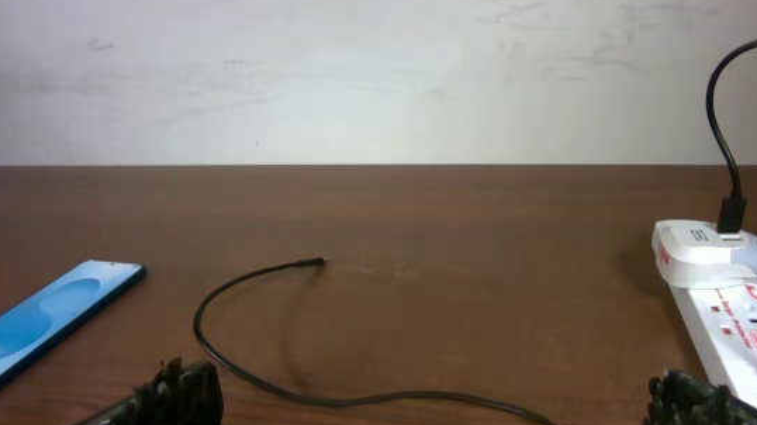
how far do the fingers have to go forward to get to the phone
(in inches) Digits only. Answer: 9.3
Should you shift left or right to be lined up with the phone? Answer: left
How much more must the gripper move forward for its fingers to be level with the white adapter at <746, 334> in inches? Digits only. Answer: 6.7
If the gripper were to line up with the white adapter at <746, 334>, would it shift left or right? Answer: right
